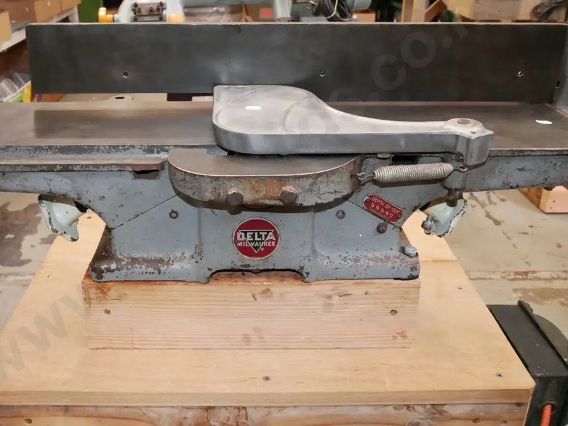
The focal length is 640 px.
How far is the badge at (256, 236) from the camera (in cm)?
74.3
